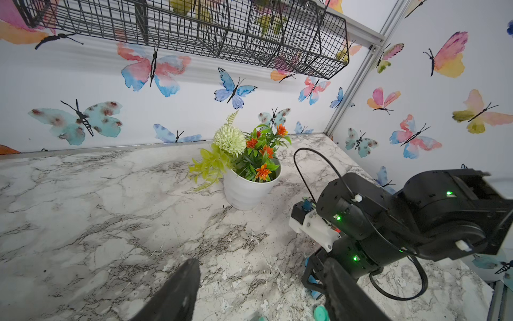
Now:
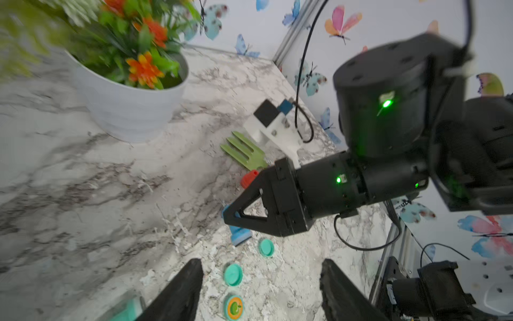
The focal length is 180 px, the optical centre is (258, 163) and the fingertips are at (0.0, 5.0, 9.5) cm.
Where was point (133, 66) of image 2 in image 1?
[258, 171]
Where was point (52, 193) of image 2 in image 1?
[212, 243]
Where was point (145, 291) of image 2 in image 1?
[264, 314]
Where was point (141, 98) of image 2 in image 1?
[259, 186]
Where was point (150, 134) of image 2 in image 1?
[255, 204]
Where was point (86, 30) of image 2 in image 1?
[238, 157]
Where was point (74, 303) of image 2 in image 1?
[230, 313]
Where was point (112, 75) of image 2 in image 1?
[247, 176]
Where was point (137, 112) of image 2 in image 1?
[253, 193]
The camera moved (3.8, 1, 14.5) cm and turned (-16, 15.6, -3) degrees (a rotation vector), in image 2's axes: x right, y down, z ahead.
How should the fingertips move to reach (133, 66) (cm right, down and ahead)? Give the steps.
Same point in image 1: (258, 171)
Lens distortion: small
Corrected for the turn = (258, 171) rotated by (16, -15.6, 3) degrees = (208, 118)
Disparity in x = 208 - 133 = 75 px
Pixels from centre = 208 - 258 = -50 px
Depth = (focal length * move right - pixels from centre * move ahead) / disparity = (180 * 3.8 - (-50) * 14.5) / 75 = (684 - (-725)) / 75 = 1409 / 75 = 18.8 cm
Right of the camera ~ -13.1 cm
Down from the camera ~ -9.5 cm
Offset = (right, down, depth) - fingertips = (-13.1, -9.5, 18.8) - (0.0, 5.0, 9.5) = (-13.1, -14.5, 9.3) cm
Between the fingers? no
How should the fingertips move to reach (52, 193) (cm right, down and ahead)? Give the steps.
Same point in image 1: (212, 243)
Lens distortion: small
Corrected for the turn = (212, 243) rotated by (16, -15.6, 3) degrees = (158, 190)
Disparity in x = 158 - 52 = 106 px
Pixels from centre = 158 - 258 = -100 px
Depth = (focal length * move right - pixels from centre * move ahead) / disparity = (180 * 3.8 - (-100) * 14.5) / 106 = (684 - (-1450)) / 106 = 2134 / 106 = 20.1 cm
Right of the camera ~ -23.1 cm
Down from the camera ~ 3.1 cm
Offset = (right, down, depth) - fingertips = (-23.1, 3.1, 20.1) - (0.0, 5.0, 9.5) = (-23.1, -1.9, 10.6) cm
Between the fingers? no
